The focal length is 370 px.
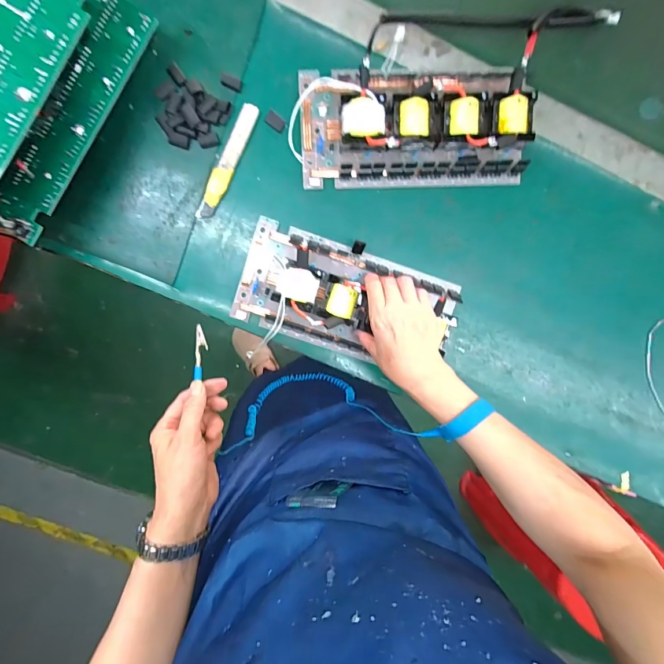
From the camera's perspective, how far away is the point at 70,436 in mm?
1390

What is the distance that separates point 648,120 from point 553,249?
0.219m

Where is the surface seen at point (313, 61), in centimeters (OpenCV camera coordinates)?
(-2.3, -34.0, 46.7)

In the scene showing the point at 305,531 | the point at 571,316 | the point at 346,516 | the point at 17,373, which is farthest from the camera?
the point at 17,373

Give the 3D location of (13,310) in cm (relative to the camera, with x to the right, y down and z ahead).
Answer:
(-108.0, -7.4, 126.0)

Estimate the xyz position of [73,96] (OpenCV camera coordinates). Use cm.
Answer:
(-28.9, -26.4, 41.6)

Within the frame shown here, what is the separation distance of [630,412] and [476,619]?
51.5 cm

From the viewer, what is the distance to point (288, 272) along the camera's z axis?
46.4 centimetres

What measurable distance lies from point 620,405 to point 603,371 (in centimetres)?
6.3

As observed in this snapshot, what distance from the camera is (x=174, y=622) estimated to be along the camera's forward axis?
12.56 inches

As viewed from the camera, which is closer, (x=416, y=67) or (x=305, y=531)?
(x=305, y=531)

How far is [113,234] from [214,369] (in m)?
0.835

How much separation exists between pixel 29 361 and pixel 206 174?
1.290 meters

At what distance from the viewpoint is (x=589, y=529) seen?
31.2 centimetres

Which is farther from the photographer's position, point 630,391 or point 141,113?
point 630,391

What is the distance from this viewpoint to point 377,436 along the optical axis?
491 millimetres

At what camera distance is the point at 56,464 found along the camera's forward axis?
137.3 cm

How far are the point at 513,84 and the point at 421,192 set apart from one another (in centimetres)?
15.4

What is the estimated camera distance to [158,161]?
47.9 centimetres

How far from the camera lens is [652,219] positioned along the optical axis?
1.647ft

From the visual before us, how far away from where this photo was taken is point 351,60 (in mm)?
465

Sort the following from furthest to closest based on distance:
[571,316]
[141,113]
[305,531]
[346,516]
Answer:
[571,316], [141,113], [346,516], [305,531]

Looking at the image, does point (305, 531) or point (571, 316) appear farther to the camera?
point (571, 316)
